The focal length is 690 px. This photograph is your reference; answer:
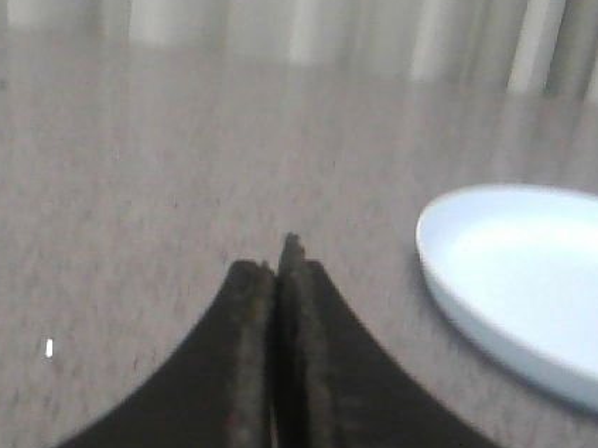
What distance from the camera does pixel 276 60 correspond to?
75.0 centimetres

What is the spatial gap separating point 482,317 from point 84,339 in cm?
15.6

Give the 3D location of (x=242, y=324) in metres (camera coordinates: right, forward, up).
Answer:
(-0.008, 0.096, -0.014)

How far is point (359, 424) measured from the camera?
0.07 meters

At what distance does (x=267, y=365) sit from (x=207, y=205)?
0.997ft

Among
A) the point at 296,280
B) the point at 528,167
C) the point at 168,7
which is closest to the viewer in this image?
the point at 296,280

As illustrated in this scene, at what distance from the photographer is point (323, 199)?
0.42 m

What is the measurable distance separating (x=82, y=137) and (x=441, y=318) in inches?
10.85

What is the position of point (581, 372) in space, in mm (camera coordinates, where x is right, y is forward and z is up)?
(102, 262, -53)

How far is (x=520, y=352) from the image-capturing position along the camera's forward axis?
10.90 inches

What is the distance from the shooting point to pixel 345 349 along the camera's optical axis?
9.0 cm

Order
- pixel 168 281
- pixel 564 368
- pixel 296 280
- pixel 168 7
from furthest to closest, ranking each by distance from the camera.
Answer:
pixel 168 7, pixel 168 281, pixel 564 368, pixel 296 280

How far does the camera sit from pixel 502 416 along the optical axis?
0.870 ft

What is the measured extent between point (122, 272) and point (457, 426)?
0.26 m

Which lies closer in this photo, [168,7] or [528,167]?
[528,167]

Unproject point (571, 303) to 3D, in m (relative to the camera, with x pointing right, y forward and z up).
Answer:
(0.132, 0.348, -0.038)

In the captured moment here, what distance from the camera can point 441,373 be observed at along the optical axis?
283mm

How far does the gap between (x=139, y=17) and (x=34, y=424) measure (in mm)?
580

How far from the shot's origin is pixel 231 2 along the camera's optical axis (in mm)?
735

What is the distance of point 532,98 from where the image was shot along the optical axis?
737mm

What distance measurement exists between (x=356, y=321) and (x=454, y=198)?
0.30 metres

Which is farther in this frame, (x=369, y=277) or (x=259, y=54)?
(x=259, y=54)

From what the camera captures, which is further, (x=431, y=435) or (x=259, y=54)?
(x=259, y=54)
